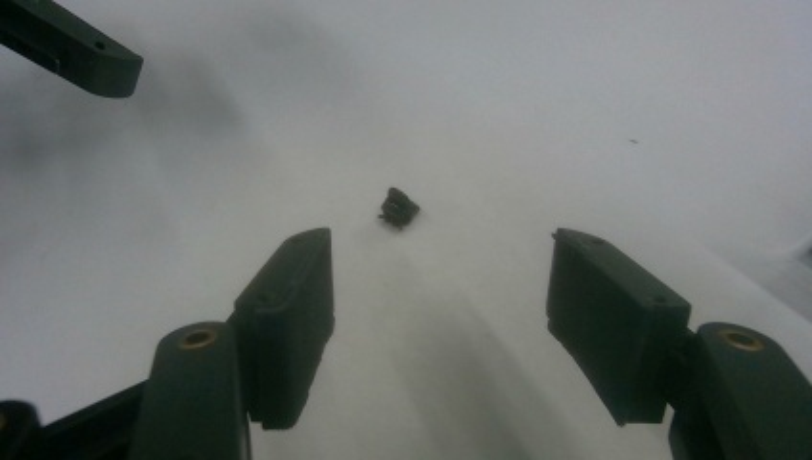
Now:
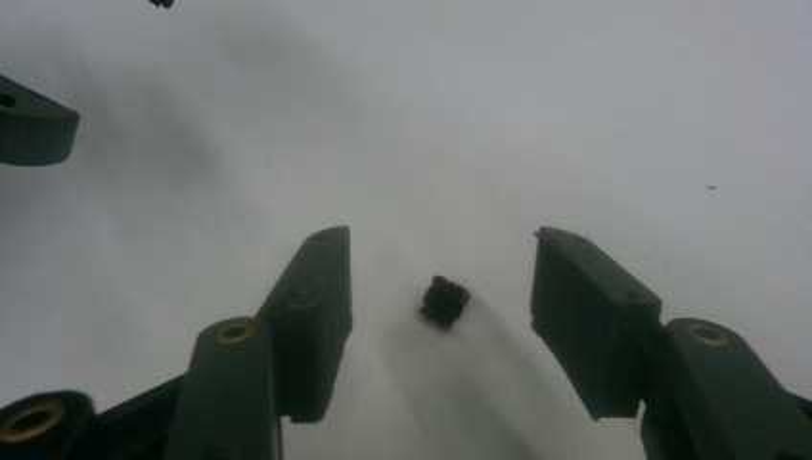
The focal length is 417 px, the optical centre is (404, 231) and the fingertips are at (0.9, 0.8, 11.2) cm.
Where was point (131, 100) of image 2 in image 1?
[177, 73]
